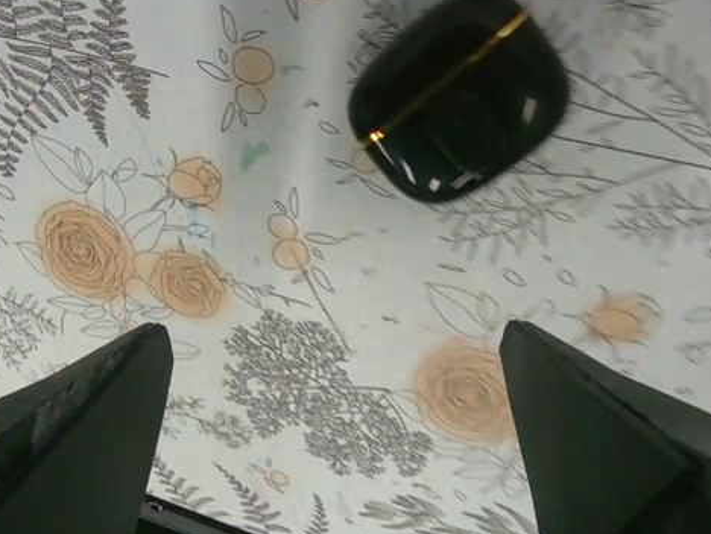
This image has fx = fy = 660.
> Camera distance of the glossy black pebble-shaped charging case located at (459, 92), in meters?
The glossy black pebble-shaped charging case located at (459, 92) is at a depth of 0.16 m.
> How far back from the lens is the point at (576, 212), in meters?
In camera coordinates, the point at (576, 212) has a depth of 0.19 m.
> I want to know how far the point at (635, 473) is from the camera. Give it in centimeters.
Relative to the camera, the point at (635, 473) sits at a depth of 8 cm.
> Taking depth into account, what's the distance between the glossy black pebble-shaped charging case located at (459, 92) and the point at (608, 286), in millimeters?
The direct distance between the glossy black pebble-shaped charging case located at (459, 92) and the point at (608, 286) works out to 79 mm.
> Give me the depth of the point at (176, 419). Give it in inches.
The estimated depth of the point at (176, 419) from the camera is 10 in.
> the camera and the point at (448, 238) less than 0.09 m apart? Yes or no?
no
